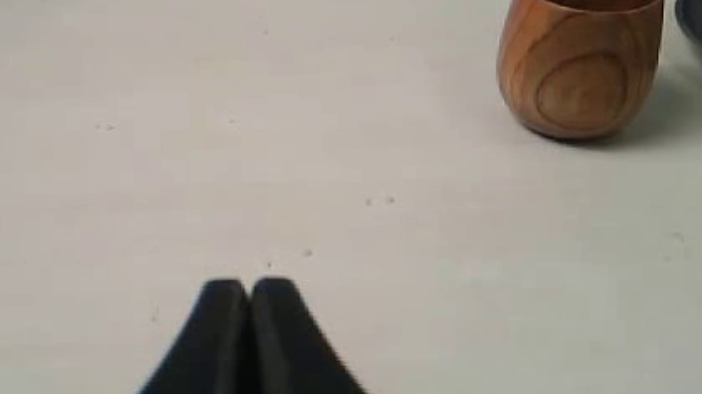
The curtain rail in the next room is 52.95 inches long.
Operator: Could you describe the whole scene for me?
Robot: A pale, lightly speckled surface fills most of the view, with a rounded wooden container showing swirling grain near the top right. Part of a dark object peeks in at the right edge. Two black gripper fingertips reach in from the bottom, close together.
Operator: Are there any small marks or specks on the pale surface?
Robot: Yes, several small specks.
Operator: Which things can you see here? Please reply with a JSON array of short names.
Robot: ["brown wooden cup", "dark object at the right edge", "pale tabletop", "black gripper fingers"]
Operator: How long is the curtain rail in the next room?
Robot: The curtain rail in the next room is 52.95 inches long.
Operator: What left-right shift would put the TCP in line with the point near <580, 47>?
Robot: right: 6.2 inches
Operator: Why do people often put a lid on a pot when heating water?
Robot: A lid keeps heat and steam in, so the water boils sooner.
